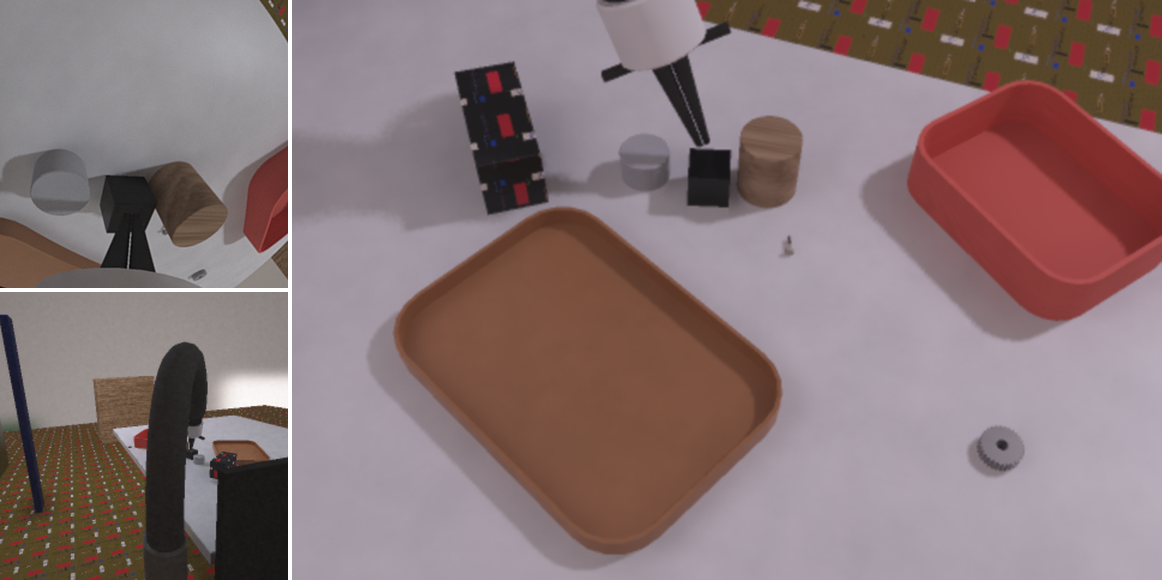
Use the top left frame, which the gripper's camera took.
Query: Estimate how far from the lens the cylinder at x=186, y=204 is. (Unit: mm)
Result: ~144 millimetres.
Query: What's the distance to the cube at x=126, y=200 from the camera position? (Unit: mm)
Result: ~147 millimetres.
Query: What's the depth of the tray at x=6, y=259 in this frame? (Unit: mm)
Result: ~178 millimetres.
Query: Work out how far point x=246, y=104 is from the camera's viewpoint. (Unit: mm)
Result: ~180 millimetres.
Query: Length of the straight line joining the tray at x=6, y=259 and the gear at x=198, y=275? (Unit: mm)
Result: ~338 millimetres.
Query: What distance is point x=115, y=111 from the camera at? (Unit: mm)
Result: ~145 millimetres.
